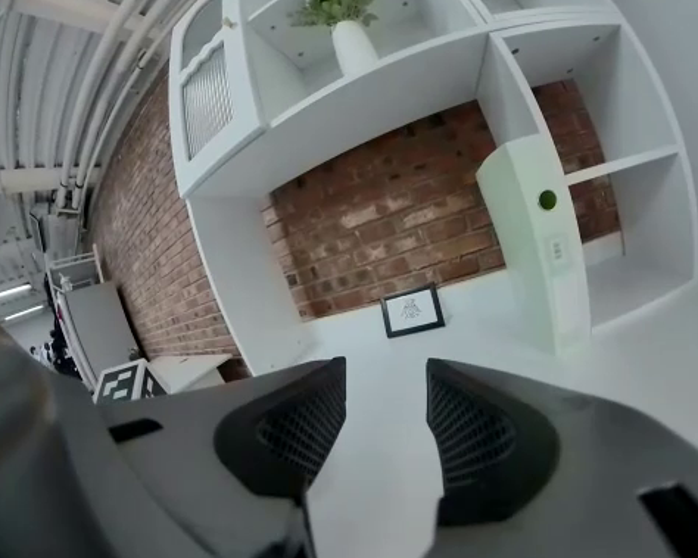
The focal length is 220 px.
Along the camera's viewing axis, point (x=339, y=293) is 75.9 cm out.
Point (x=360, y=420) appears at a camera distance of 35.1 cm.
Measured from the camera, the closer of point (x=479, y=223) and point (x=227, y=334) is point (x=479, y=223).
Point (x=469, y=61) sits 24.5 cm from the camera.
